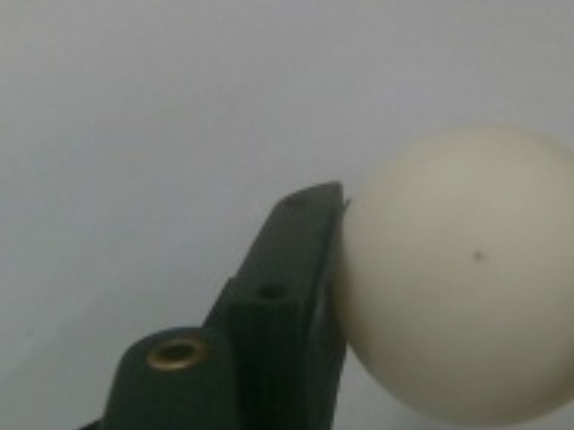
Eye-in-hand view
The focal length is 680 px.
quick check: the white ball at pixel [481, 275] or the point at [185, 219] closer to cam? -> the white ball at pixel [481, 275]
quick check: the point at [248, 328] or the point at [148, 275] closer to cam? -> the point at [248, 328]
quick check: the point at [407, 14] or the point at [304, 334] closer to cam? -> the point at [304, 334]
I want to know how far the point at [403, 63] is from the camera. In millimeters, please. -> 207 mm
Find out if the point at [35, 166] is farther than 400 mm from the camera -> no
